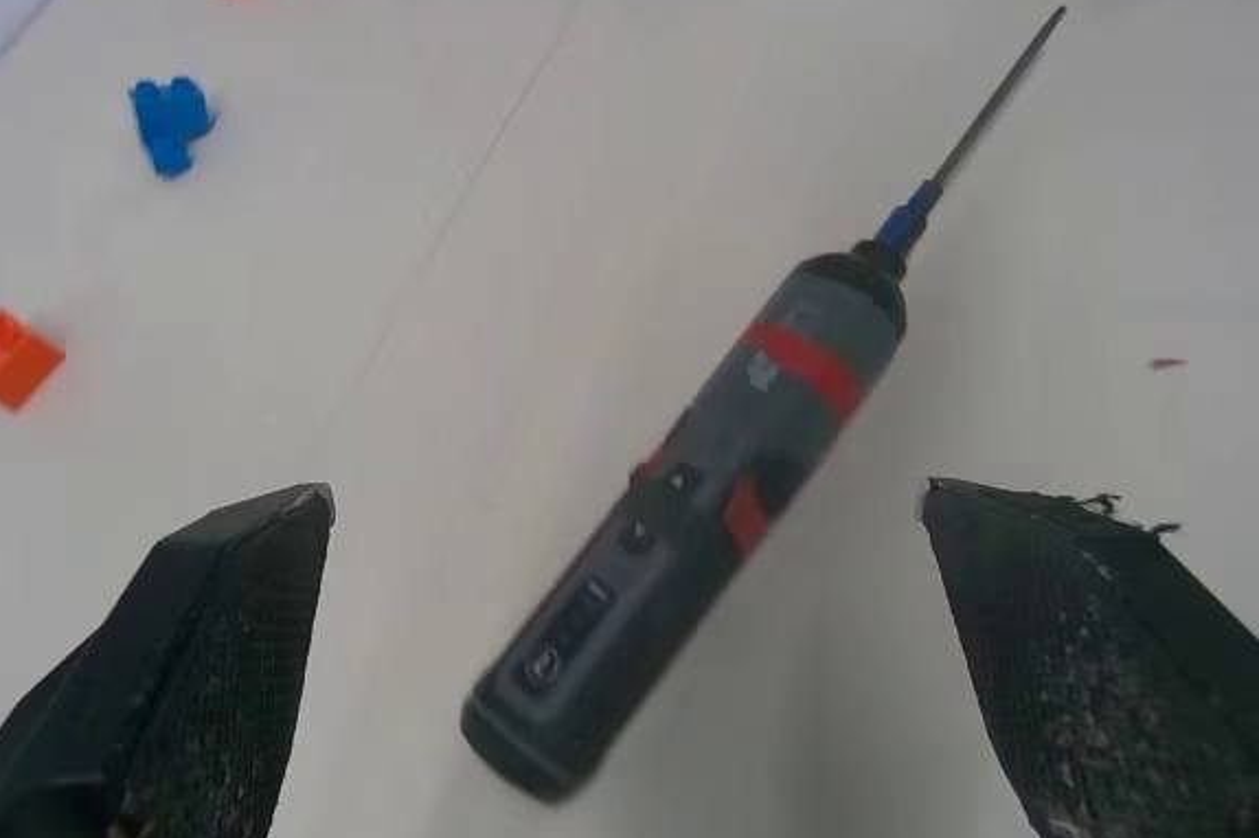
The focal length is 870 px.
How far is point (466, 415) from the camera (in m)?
0.280
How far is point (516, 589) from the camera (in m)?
0.240
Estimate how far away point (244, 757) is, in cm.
7.4
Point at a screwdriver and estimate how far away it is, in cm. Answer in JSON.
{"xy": [545, 714], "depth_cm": 18.8}
